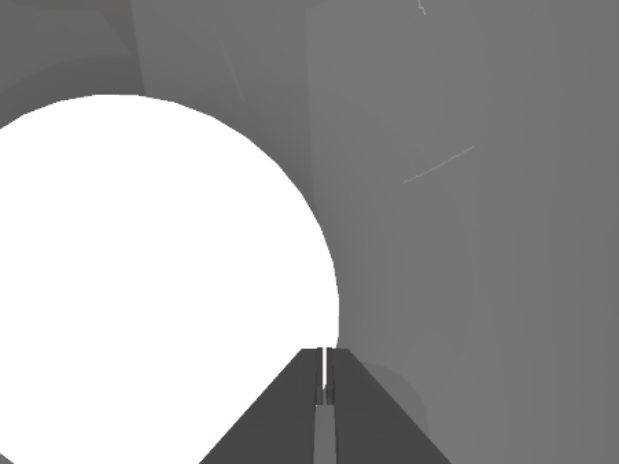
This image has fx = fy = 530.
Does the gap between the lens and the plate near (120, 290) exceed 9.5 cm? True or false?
true
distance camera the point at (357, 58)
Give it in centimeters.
18.2 cm
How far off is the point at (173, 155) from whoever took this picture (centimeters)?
17.7 cm
